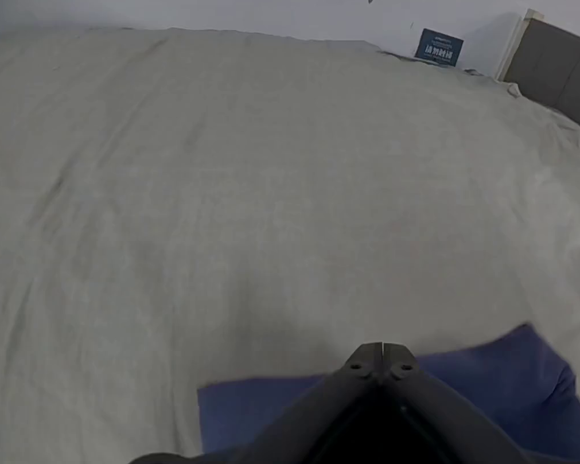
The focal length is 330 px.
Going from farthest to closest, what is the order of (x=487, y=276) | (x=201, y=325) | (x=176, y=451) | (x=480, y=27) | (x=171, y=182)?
(x=480, y=27) → (x=171, y=182) → (x=487, y=276) → (x=201, y=325) → (x=176, y=451)

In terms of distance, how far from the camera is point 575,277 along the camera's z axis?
290 mm

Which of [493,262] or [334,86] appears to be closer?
[493,262]

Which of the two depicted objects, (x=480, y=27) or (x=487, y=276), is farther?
(x=480, y=27)

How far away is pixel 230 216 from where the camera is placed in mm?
311

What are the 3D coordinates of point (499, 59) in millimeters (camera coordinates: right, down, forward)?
(810, -707, 988)

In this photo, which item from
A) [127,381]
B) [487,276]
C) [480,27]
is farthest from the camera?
[480,27]

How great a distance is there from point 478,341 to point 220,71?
599mm

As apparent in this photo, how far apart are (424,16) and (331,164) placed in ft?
3.063

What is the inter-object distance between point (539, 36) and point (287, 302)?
1.205m

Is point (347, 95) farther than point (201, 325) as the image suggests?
Yes

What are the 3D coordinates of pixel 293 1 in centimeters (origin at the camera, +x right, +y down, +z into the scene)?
(-3.5, -73.6, 88.8)

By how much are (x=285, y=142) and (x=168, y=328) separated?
0.891 ft

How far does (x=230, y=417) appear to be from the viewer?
0.576ft

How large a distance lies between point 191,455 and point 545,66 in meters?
1.236

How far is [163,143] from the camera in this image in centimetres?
37.7

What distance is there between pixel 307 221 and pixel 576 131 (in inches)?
32.60

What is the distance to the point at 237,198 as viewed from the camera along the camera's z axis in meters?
0.329

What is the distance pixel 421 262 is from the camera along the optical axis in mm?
294

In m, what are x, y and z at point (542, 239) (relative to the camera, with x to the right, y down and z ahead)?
(0.323, 0.016, 0.334)

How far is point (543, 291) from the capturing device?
0.900 feet

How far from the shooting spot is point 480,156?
0.457 m

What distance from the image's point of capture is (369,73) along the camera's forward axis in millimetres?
684
